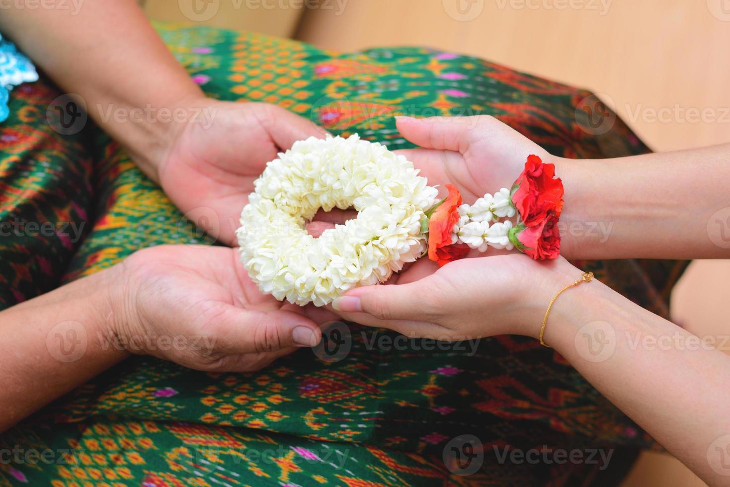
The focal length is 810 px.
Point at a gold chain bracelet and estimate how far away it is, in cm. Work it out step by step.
Location: (549, 306)
Endpoints: (540, 344), (584, 272)
Span in pixels = √((584 - 540)² + (344 - 272)²) = 84 px
Real span ≈ 5.0 cm
Distance = focal length · real span / span in pixels = 810 · 5.0 / 84 = 48.2 cm
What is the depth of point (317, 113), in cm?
61.1
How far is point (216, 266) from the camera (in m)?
0.562
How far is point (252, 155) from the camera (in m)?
0.586
